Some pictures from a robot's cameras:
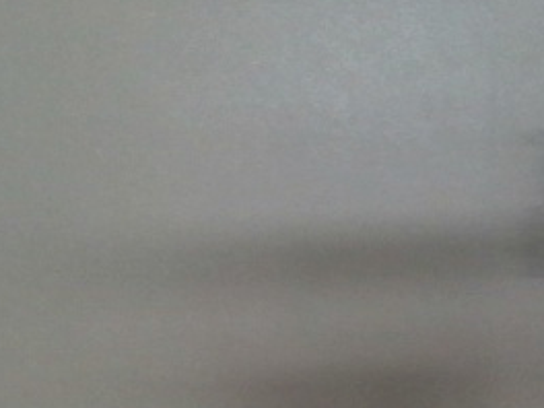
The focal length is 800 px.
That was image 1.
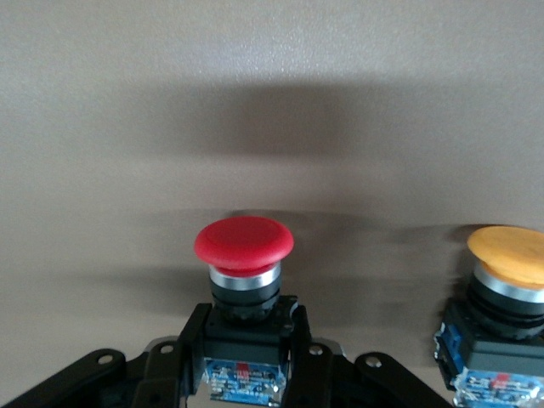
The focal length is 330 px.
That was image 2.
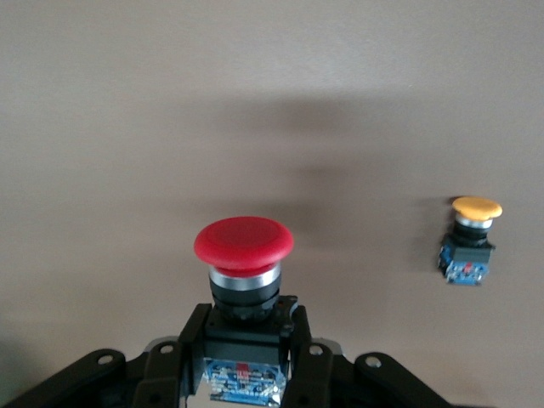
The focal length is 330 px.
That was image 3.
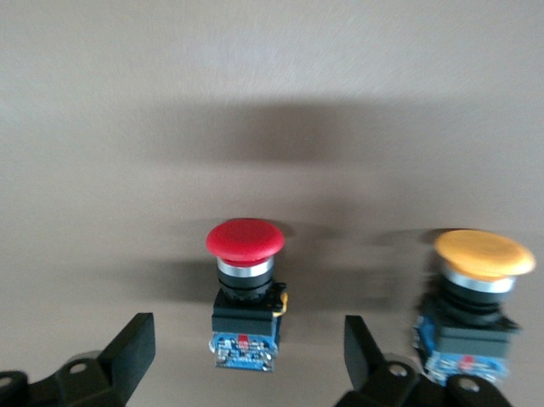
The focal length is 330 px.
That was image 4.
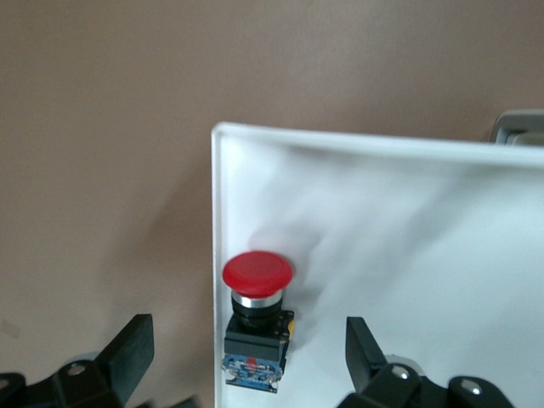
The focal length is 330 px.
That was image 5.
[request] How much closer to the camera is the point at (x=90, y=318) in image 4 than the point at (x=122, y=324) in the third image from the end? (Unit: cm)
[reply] 19.7 centimetres
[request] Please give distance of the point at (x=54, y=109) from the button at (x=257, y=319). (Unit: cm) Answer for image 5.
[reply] 32.8 centimetres
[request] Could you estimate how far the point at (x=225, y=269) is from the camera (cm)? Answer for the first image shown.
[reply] 45.8 centimetres
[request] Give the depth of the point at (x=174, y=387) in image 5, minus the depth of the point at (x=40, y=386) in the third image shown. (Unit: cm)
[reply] 35.3 centimetres
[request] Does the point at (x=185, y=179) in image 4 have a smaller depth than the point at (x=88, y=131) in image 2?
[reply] No
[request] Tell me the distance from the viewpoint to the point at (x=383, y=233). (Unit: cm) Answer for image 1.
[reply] 44.2 centimetres
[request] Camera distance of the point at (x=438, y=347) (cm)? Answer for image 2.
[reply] 16.9 centimetres
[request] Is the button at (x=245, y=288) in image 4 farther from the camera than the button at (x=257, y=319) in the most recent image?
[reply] No
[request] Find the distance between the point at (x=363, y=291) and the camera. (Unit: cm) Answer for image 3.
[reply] 36.0 centimetres
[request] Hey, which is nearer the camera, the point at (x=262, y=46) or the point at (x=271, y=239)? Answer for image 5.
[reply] The point at (x=271, y=239)
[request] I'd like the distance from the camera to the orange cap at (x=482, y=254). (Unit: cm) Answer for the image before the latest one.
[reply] 15.2 centimetres
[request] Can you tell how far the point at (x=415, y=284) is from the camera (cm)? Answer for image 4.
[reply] 18.6 centimetres
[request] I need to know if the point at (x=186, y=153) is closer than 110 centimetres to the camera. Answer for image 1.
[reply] Yes
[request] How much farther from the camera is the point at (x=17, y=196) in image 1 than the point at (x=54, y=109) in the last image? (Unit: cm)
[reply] 12.0 centimetres
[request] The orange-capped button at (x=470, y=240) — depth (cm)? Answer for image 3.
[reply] 29.9 centimetres
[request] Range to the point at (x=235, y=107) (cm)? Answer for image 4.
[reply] 16.7 centimetres
